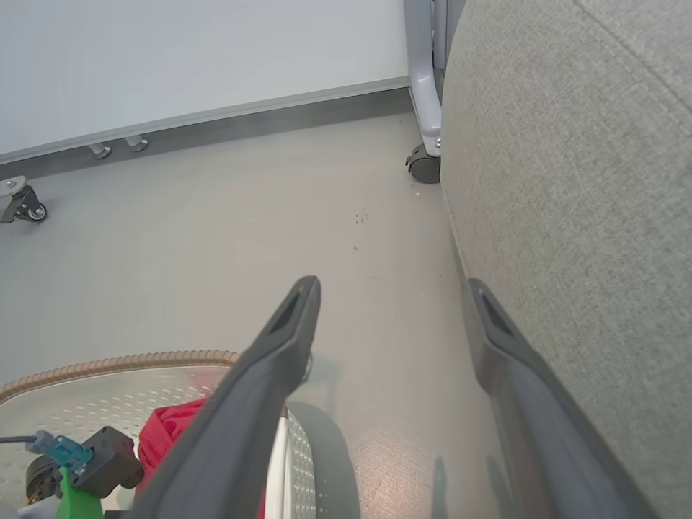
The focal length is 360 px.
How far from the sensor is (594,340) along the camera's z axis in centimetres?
12.3

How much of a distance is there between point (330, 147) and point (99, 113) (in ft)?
1.379

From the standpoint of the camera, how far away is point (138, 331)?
1.672 ft

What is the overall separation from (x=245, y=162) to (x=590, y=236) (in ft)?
2.104

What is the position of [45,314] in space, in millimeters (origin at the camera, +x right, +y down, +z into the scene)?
(-461, 85, 567)

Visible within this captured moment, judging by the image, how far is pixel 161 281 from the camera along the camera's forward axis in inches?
21.73

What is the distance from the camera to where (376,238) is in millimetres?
511

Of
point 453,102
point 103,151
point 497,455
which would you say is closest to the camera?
point 453,102

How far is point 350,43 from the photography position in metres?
0.566

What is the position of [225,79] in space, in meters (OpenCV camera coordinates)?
(-0.203, -0.306, 0.613)

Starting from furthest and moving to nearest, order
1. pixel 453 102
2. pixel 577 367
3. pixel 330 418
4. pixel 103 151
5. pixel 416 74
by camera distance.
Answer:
pixel 103 151 → pixel 416 74 → pixel 330 418 → pixel 453 102 → pixel 577 367

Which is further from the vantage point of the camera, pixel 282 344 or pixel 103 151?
pixel 103 151

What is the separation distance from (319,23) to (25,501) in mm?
673

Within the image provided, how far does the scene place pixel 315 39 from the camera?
22.11 inches

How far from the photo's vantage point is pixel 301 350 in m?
0.090

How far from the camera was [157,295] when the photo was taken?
539mm

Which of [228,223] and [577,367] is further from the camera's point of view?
[228,223]

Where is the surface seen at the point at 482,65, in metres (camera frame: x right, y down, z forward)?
(0.089, -0.126, 0.220)

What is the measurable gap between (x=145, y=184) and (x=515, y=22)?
70.0cm

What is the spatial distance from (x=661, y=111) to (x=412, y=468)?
350 millimetres

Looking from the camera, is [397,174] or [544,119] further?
[397,174]

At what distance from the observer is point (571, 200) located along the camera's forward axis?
0.136 metres

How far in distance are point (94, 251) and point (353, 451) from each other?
0.546m
